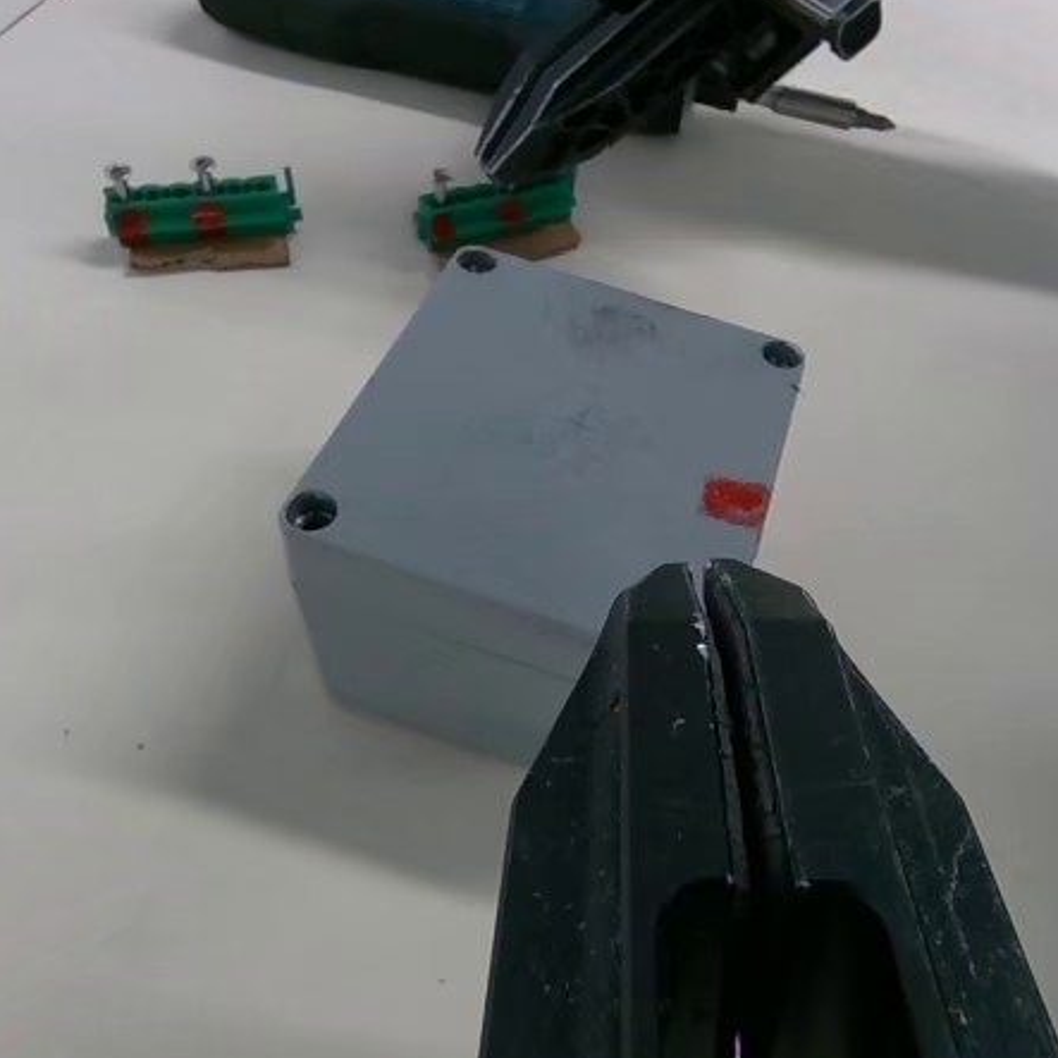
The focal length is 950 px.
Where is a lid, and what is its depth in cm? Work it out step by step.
Pixel: (564, 438)
Endpoints: (367, 385), (764, 517)
Span in the image = √((764 - 367)² + (517 - 385)²) = 418 px
Actual span ≈ 7.1 cm
Depth = focal length × actual span / span in the image = 950 × 7.1 / 418 = 16.1 cm
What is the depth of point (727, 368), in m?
0.177
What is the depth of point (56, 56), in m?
0.301
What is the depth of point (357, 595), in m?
0.148
